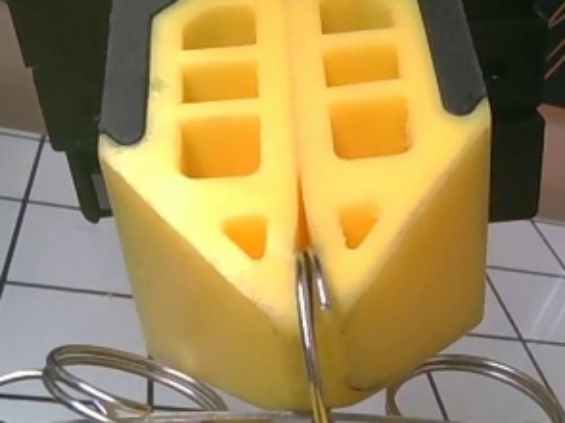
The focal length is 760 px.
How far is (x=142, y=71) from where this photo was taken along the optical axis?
0.344 ft

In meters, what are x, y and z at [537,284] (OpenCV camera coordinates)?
(0.237, 0.068, 0.694)

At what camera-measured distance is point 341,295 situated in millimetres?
81

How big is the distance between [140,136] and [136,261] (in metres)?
0.016

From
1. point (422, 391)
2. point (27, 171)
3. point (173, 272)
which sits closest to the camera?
point (173, 272)

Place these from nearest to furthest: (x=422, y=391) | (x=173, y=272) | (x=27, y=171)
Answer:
(x=173, y=272) < (x=422, y=391) < (x=27, y=171)

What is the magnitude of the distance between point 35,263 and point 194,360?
0.467 meters

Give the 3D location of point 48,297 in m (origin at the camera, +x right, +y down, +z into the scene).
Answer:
(-0.156, 0.057, 0.513)

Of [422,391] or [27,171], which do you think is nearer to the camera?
[422,391]

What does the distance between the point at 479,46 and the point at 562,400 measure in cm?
47.8

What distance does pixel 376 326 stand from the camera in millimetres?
85

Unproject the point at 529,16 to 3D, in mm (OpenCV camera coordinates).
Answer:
(50, -40, 151)

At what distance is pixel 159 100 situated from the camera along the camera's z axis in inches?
3.97

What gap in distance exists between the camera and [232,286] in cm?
8.4

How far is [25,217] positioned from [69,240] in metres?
0.042

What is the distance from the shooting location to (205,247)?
0.086 metres

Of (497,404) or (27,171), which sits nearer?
(497,404)

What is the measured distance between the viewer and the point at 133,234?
0.321ft

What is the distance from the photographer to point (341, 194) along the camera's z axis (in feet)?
0.290

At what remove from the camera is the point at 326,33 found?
113mm

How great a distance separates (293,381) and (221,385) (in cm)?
1.7

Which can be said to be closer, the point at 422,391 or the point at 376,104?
the point at 376,104
